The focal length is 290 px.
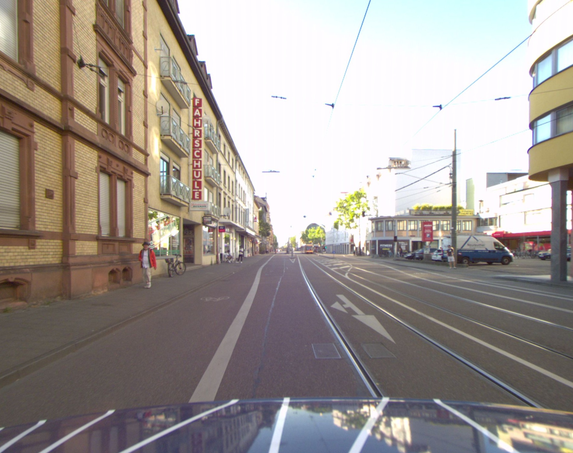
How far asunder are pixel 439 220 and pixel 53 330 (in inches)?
1969

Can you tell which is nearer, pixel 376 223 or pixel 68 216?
pixel 68 216

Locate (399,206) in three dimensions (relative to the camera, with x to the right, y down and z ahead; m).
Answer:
(20.08, -3.45, 52.39)

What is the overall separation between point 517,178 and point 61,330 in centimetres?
5272

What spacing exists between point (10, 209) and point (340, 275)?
14.5 meters

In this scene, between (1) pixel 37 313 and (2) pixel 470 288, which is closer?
(1) pixel 37 313

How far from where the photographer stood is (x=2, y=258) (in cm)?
614

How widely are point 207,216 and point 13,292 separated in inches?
633

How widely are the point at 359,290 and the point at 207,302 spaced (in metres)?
5.66

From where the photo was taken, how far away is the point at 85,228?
8649 mm

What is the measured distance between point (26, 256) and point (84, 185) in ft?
8.93

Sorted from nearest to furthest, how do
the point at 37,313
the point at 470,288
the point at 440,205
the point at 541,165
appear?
the point at 37,313
the point at 470,288
the point at 541,165
the point at 440,205

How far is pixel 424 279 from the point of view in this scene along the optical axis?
15.0 metres

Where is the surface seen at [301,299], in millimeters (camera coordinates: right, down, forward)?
(480, 2407, 9437)

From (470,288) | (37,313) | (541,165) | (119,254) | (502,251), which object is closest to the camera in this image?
(37,313)

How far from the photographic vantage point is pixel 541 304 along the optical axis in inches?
330

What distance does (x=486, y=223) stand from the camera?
4740 centimetres

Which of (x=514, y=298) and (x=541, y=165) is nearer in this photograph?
(x=514, y=298)

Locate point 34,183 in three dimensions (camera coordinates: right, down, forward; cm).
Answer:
(-603, -100, 711)

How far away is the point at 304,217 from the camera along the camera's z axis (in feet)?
124

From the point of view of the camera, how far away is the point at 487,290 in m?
11.0

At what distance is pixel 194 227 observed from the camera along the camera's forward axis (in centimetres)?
2168

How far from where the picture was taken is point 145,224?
12477 millimetres
